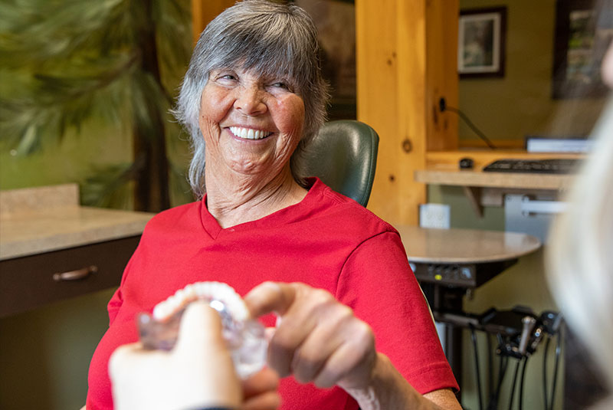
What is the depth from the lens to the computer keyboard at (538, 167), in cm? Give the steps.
Opposite edges: (485, 166), (579, 166)
Real span across the view ≈ 30.9 cm
Apparent span = 579 − 485 = 94 px
Focal length ≈ 620 px
Distance = focal length × real span / apparent span = 620 × 30.9 / 94 = 203.8 cm
